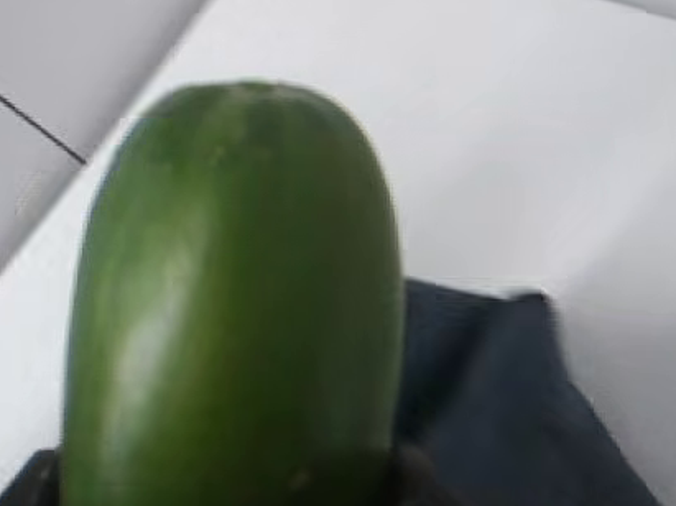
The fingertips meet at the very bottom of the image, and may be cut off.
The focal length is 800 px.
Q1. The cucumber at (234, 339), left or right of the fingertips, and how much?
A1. Right 0.1 cm.

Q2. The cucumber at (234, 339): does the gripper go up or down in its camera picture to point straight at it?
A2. Up.

